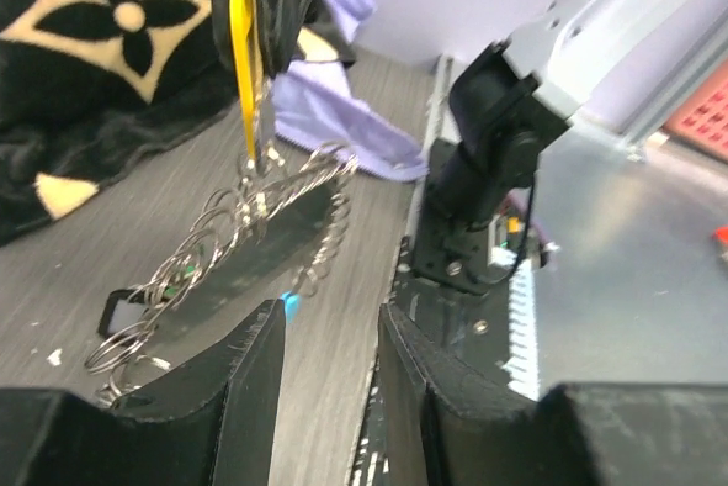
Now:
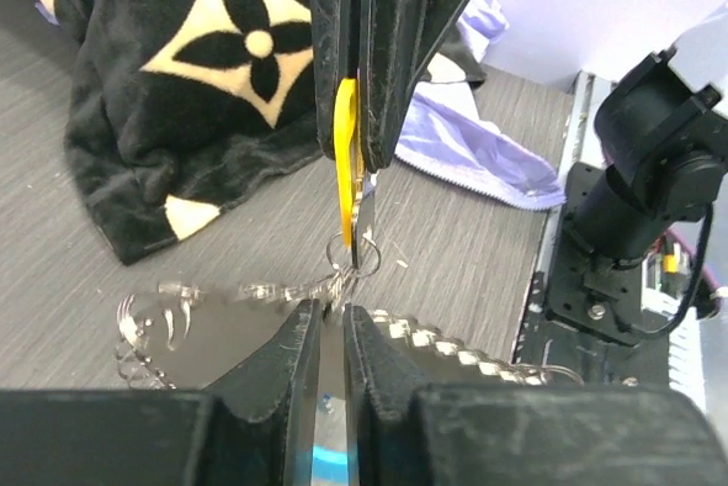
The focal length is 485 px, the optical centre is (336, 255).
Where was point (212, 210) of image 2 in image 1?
[89, 187]
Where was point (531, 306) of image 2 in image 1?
[400, 266]
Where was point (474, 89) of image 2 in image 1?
[346, 69]
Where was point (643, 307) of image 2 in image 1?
[490, 262]
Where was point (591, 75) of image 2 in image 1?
[450, 59]
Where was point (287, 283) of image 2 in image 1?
[173, 253]
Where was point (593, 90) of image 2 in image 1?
[451, 73]
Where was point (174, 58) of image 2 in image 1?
[35, 27]
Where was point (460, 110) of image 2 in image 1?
[333, 88]
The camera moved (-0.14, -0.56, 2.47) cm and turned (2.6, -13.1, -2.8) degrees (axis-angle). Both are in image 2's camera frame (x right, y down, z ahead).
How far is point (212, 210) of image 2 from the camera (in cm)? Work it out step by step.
Same point in image 1: (89, 187)
Lens distortion: small
Corrected for the turn = (89, 187) rotated by (-2.6, 13.1, 2.8) degrees = (220, 206)
Parallax in x = 220 - 212 = 8 px, too small to triangulate
Depth ≈ 36.8 cm
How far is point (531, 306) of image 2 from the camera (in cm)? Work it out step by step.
Same point in image 1: (400, 266)
Lens distortion: small
Corrected for the turn = (400, 266) rotated by (-2.6, 13.1, 2.8) degrees = (517, 296)
Parallax in x = 517 - 531 = -14 px
Pixels from centre = 517 - 336 = 181 px
Depth = (focal length · move right - pixels from centre · move ahead) / parallax = (485 · (-0.14) - 181 · 2.47) / (-14) = (-67.9 - 447.07) / (-14) = -514.97 / (-14) = 36.8 cm
